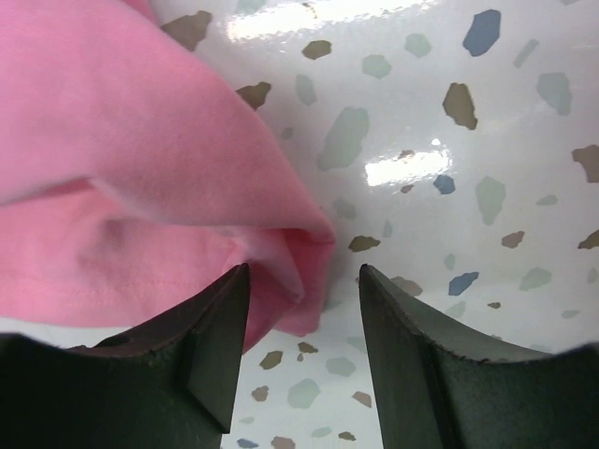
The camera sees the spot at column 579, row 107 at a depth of 6 inches.
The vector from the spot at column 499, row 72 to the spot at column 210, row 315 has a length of 5 inches.
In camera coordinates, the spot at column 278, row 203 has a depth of 5 inches.
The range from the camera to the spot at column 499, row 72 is 5 inches.
